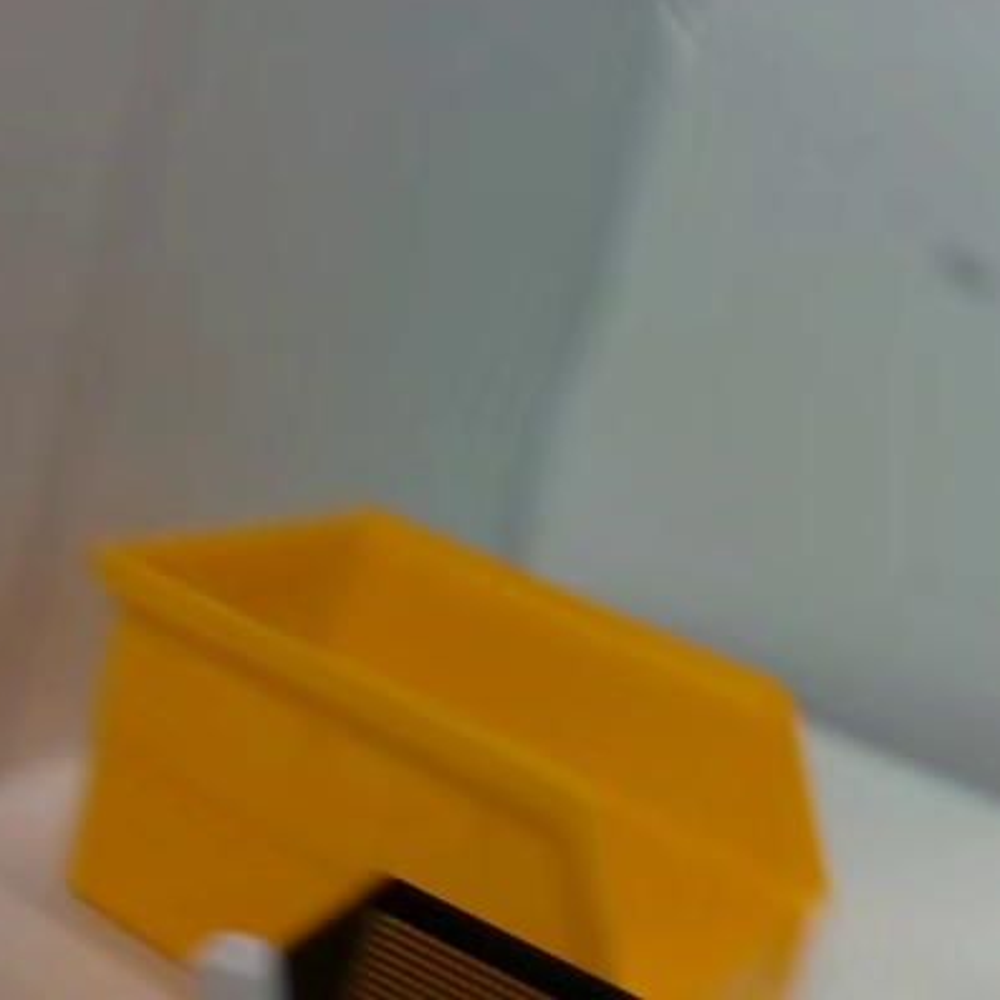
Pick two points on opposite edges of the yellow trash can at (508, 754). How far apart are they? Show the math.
Real size: about 23.1 cm
Opposite edges: (100, 718), (804, 781)
Size in the image = sqrt((804 - 100)^2 + (781 - 718)^2) = 707 px
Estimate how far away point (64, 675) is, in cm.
54.1
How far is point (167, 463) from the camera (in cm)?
55.3
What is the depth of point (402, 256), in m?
0.643
